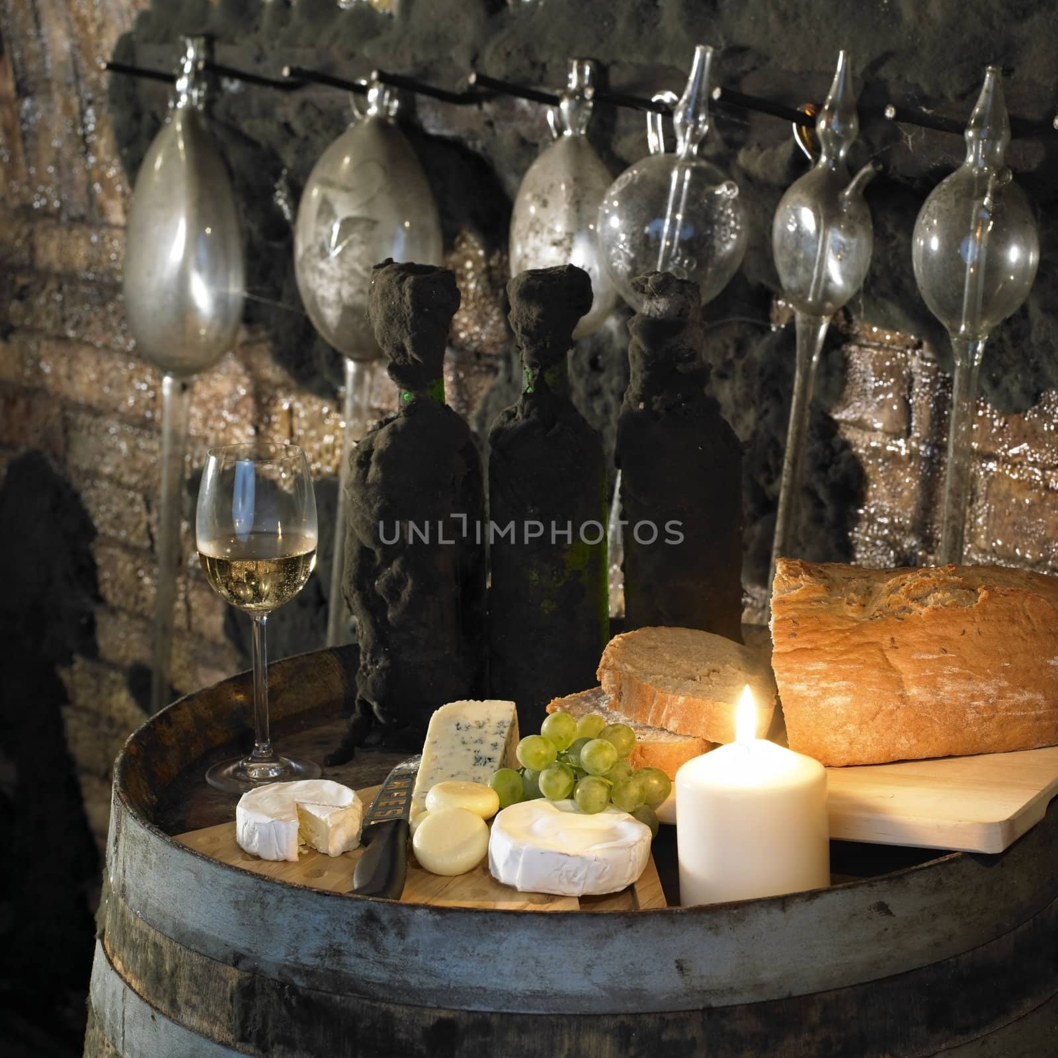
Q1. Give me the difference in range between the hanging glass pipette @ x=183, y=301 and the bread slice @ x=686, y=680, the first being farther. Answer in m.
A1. 0.59m farther.

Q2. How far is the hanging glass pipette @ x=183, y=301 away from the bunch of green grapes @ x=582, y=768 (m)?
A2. Somewhere around 0.80m.

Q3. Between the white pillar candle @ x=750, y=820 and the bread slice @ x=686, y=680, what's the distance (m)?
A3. It's about 0.16m.

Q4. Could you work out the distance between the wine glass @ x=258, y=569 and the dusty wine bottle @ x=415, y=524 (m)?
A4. About 0.10m, straight-line.

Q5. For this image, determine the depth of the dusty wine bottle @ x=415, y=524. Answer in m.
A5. Roughly 1.28m from the viewpoint.

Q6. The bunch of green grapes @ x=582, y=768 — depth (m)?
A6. It's about 1.14m away.

